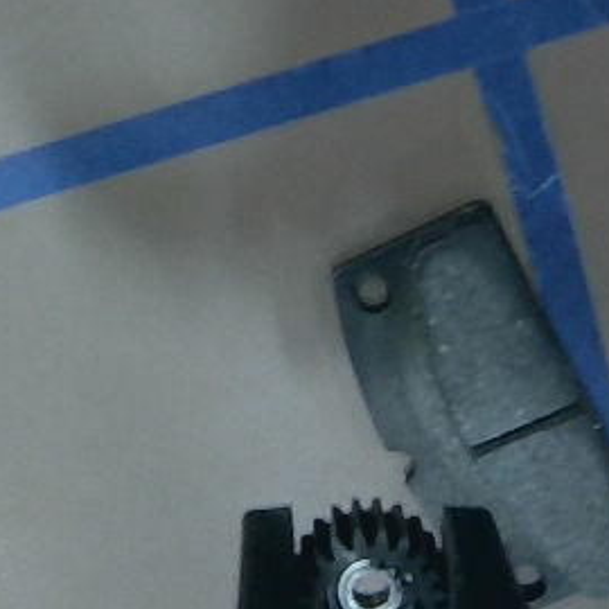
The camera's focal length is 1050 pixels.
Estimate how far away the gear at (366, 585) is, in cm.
13.8
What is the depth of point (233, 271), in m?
0.210
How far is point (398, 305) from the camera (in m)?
0.207
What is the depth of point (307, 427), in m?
0.219
